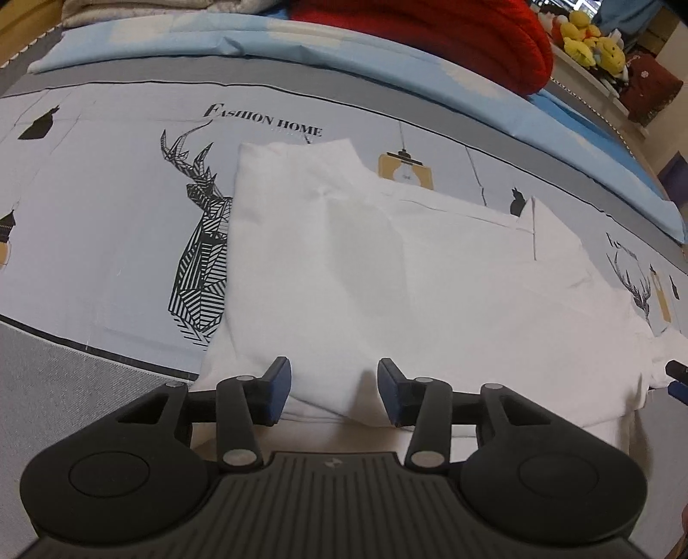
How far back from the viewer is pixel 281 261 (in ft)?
0.707

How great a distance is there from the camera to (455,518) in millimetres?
42

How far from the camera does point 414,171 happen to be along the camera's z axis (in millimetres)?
310

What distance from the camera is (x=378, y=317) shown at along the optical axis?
224mm

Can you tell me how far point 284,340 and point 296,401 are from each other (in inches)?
1.50

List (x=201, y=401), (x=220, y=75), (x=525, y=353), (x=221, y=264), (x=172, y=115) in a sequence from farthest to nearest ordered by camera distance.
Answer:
(x=220, y=75) > (x=172, y=115) > (x=525, y=353) > (x=221, y=264) > (x=201, y=401)

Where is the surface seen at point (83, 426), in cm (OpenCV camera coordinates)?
(-15.9, 8.7, 14.1)

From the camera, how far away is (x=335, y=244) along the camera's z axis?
23.8 cm

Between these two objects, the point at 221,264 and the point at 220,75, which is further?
the point at 220,75

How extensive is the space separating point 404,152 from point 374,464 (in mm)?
329

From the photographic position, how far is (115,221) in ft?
0.676

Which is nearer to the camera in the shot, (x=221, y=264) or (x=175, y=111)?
(x=221, y=264)

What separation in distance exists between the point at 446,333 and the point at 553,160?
0.461 meters

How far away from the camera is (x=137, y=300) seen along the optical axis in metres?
0.187

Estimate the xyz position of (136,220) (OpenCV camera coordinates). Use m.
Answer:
(-0.156, -0.052, 0.211)

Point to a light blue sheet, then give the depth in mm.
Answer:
[387, 56], 411 mm

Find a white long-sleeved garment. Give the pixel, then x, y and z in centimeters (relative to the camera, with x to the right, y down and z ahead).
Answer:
(409, 275), at (5.8, -1.0, 24.9)

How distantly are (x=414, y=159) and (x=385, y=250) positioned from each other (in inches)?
5.35

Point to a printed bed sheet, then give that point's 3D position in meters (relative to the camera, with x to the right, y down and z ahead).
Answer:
[107,214], at (-0.185, -0.059, 0.207)

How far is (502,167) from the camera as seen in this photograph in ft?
1.221
